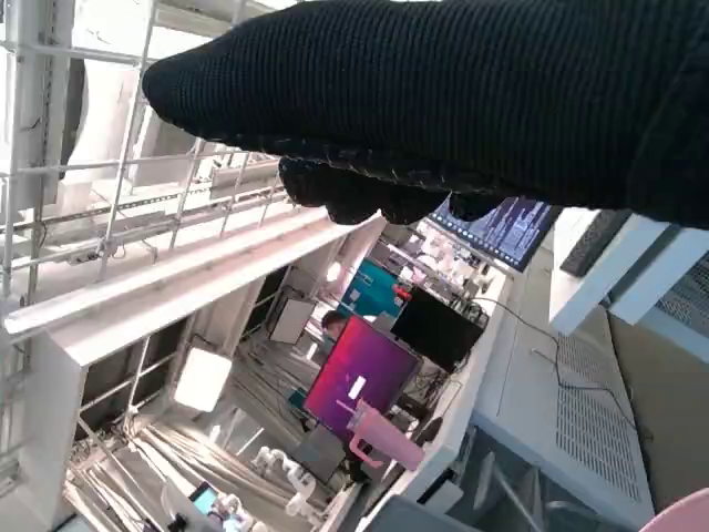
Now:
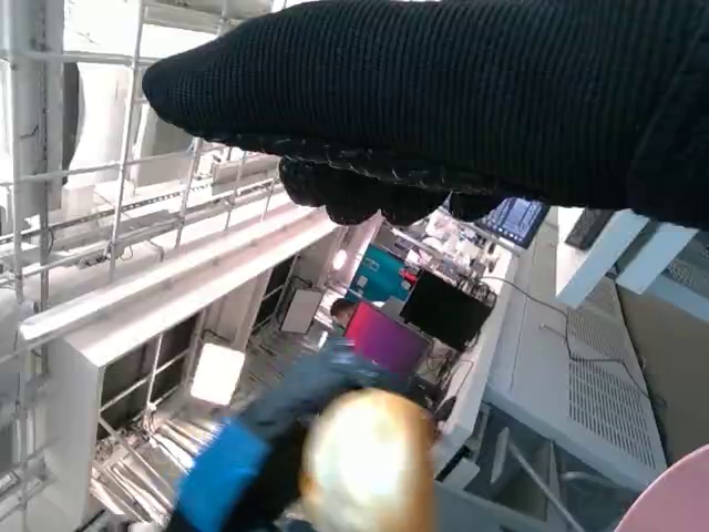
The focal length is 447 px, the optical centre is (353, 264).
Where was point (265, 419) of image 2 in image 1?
moved
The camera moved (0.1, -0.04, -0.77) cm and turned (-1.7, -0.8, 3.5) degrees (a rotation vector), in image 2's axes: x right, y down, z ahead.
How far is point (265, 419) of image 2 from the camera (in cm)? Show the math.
Same point in image 1: it moved, so can't triangulate
Estimated depth: about 18.5 cm
